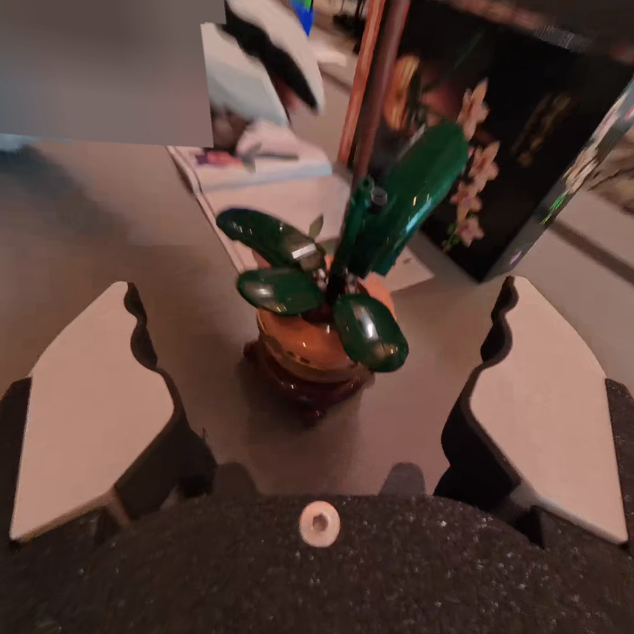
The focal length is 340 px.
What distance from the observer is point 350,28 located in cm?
219.5

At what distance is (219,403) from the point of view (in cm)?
21.9

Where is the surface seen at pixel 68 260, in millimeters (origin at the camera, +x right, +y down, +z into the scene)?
(-197, -46, 267)

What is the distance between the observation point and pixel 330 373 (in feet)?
0.598

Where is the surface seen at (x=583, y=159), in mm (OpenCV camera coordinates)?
(198, -118, 238)

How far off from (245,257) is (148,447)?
9.95 inches

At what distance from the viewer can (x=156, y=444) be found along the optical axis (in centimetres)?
6.6

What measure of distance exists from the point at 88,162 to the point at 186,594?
0.428 metres

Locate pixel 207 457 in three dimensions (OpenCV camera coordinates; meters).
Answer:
(-0.063, 0.079, 0.199)

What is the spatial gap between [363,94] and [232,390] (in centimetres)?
35.6

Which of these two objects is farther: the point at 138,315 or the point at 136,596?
the point at 138,315

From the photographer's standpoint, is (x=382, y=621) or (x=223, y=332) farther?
(x=223, y=332)

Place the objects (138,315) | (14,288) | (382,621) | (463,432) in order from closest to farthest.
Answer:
(382,621), (463,432), (138,315), (14,288)

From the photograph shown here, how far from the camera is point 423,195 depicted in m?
0.148

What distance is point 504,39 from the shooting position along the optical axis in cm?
23.5

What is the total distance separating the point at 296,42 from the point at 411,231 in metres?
0.115

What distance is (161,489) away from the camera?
70 millimetres

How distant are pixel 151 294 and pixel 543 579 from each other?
271 mm

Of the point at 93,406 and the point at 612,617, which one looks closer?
the point at 612,617

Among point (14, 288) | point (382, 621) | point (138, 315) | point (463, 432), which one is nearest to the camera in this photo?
point (382, 621)

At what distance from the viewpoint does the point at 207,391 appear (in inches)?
8.75

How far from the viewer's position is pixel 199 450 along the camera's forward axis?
0.658 ft

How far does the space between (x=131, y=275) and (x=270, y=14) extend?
0.669ft
